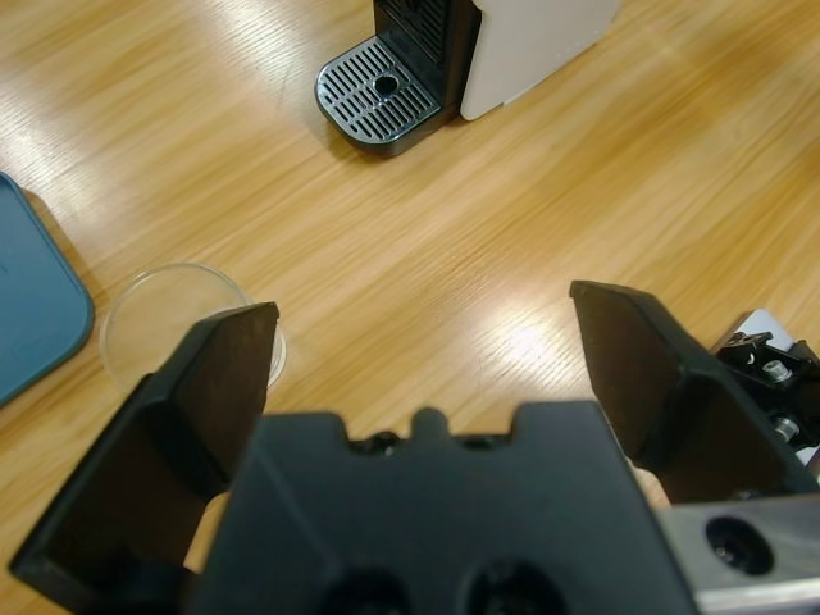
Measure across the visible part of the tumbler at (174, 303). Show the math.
Physical span ≈ 9.8 cm
Endpoints: (101, 356), (219, 272)
Span in the image = √((219 - 101)² + (356 - 272)²) = 145 px
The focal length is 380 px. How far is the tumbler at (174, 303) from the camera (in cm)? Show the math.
Depth = focal length · physical span / span in the image = 380 · 9.8 / 145 = 25.7 cm
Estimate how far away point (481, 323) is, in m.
0.295
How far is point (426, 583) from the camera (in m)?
0.041
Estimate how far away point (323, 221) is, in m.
0.298
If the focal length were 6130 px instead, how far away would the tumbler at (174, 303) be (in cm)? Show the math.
Depth = focal length · physical span / span in the image = 6130 · 9.8 / 145 = 414.3 cm
